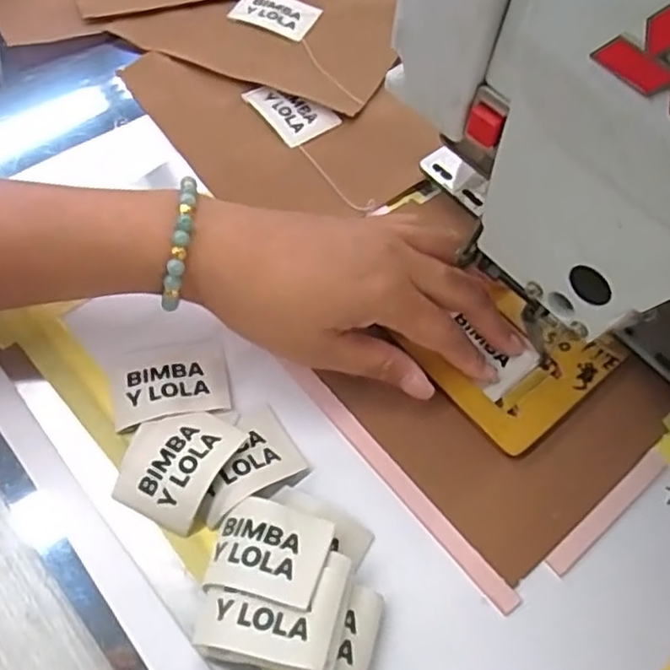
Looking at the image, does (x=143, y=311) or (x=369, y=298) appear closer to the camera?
(x=369, y=298)

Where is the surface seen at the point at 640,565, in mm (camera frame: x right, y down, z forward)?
(141, 107, 307)

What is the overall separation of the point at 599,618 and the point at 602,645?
0.01 m

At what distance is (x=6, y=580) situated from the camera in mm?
306

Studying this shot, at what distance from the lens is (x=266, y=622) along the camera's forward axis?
26.3 cm

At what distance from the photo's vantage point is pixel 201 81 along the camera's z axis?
44.8 centimetres

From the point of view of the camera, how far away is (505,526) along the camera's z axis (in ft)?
1.03

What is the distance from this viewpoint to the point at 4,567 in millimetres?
308

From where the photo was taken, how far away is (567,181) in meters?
0.23

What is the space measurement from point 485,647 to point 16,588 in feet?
0.70

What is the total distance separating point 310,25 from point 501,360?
0.965ft

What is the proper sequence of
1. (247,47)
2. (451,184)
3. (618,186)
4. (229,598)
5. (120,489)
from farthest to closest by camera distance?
1. (247,47)
2. (451,184)
3. (120,489)
4. (229,598)
5. (618,186)

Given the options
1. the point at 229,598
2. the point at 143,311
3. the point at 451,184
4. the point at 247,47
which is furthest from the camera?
the point at 247,47

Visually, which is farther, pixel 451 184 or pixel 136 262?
pixel 451 184

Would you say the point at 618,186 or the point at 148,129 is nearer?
the point at 618,186

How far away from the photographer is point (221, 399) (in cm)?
32.9

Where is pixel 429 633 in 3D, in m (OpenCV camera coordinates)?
(0.041, 0.129, 0.289)

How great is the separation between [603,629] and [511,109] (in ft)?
0.73

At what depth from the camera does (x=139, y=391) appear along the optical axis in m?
0.33

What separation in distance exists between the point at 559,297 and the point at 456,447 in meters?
0.10

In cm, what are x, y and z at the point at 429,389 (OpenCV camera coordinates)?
(4.7, 2.7, 32.7)

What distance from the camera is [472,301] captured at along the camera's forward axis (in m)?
0.32

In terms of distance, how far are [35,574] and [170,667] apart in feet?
0.26
